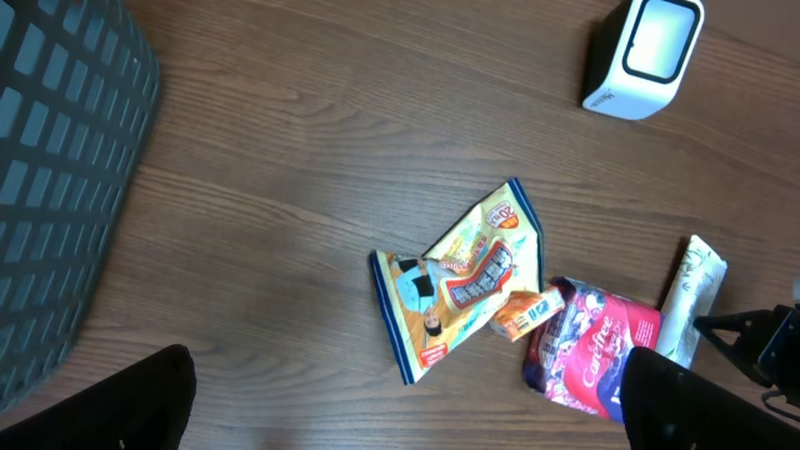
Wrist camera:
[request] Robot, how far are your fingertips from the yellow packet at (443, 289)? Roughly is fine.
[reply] Estimated at 33 cm.
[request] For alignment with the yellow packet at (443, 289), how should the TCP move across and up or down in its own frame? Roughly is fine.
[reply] Shift 4 cm right and 17 cm down.
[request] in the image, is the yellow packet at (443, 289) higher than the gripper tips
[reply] Yes.
